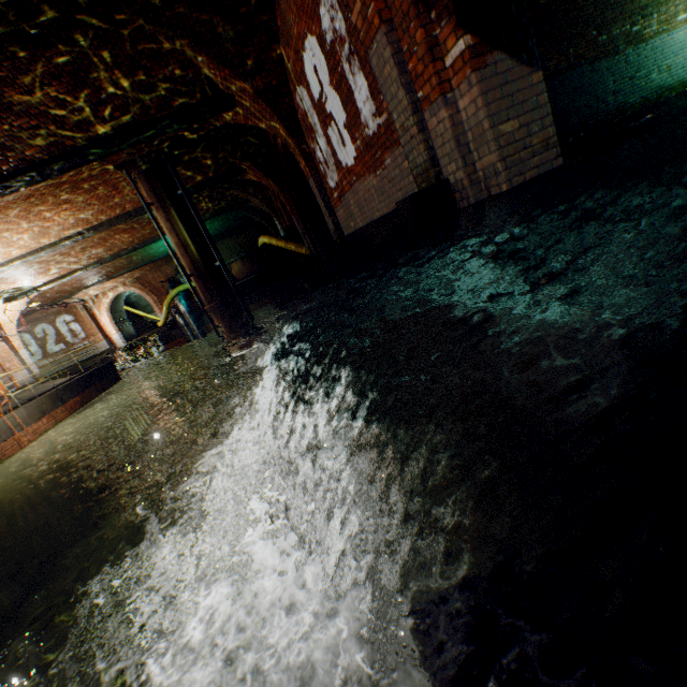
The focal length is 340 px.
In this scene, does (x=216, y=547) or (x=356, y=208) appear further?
(x=216, y=547)

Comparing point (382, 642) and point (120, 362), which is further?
point (120, 362)

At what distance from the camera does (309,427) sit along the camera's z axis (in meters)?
12.3

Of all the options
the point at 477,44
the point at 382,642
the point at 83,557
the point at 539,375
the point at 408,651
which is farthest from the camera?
the point at 83,557

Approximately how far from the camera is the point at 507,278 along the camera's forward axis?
2467 mm

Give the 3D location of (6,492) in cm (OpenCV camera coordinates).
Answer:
(-1019, 450, 1040)

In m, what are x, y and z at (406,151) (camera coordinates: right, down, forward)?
(0.72, -2.20, 3.95)

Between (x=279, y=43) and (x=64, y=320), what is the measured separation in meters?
26.5

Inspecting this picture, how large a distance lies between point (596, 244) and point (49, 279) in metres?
20.1

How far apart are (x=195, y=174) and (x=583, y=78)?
11652 mm

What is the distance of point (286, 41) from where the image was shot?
6273mm

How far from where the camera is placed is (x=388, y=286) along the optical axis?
314 cm

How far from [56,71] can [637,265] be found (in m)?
8.06

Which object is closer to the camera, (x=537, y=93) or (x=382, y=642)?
(x=537, y=93)

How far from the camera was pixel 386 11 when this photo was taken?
3287mm

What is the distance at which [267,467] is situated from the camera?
38.9 ft

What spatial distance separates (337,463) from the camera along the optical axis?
316 cm

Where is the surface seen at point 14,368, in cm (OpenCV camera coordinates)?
(-1515, 116, 1582)

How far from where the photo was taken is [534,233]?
3006 millimetres

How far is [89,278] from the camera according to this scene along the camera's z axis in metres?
19.6

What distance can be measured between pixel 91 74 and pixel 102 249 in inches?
455

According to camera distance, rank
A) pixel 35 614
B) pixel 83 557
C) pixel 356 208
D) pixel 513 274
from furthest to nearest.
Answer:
pixel 83 557 → pixel 35 614 → pixel 356 208 → pixel 513 274

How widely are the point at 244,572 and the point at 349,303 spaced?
8015 millimetres
